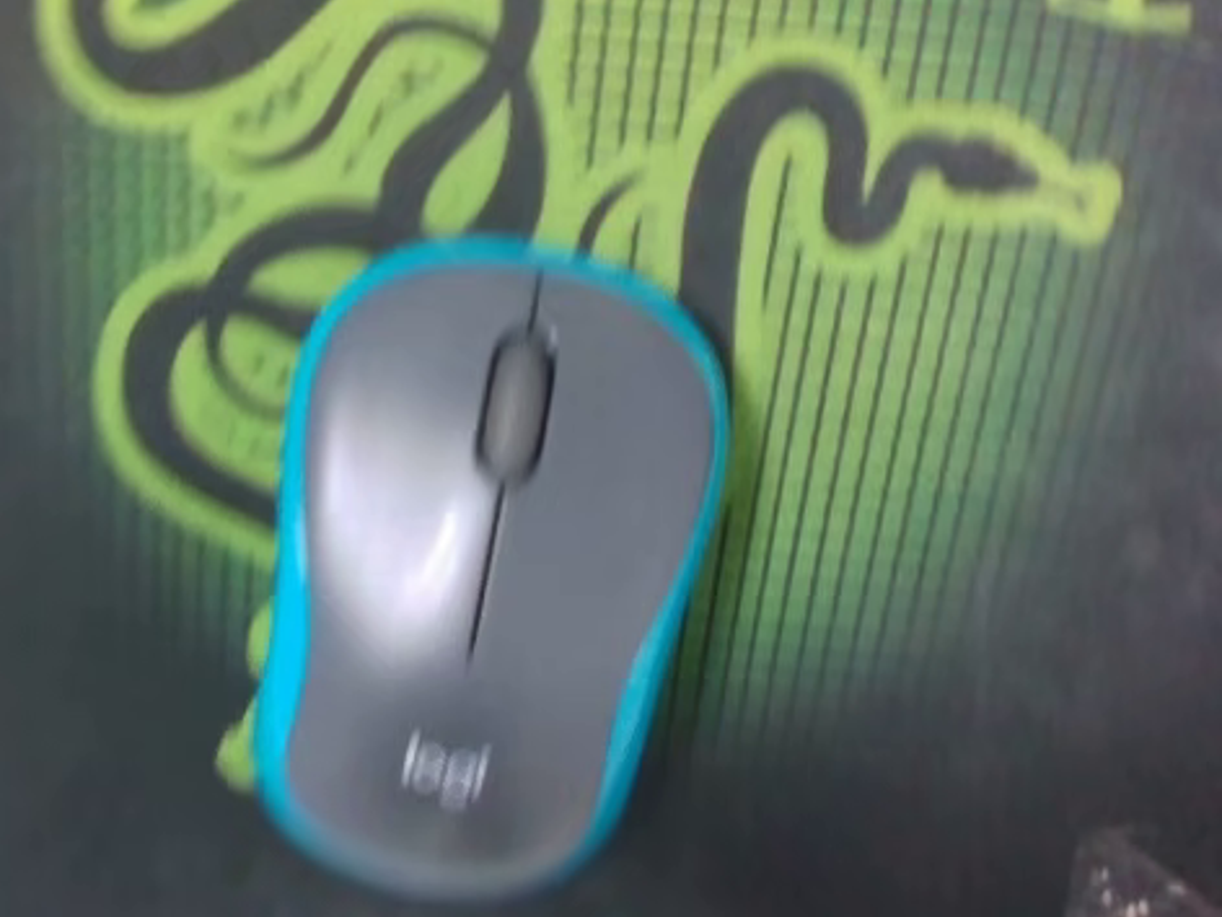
the mouse seen at (506, 449) actual length: 3.5 in
the mouse seen at (506, 449)_width: 2.1 in
the mouse seen at (506, 449) depth value: 7.7 in
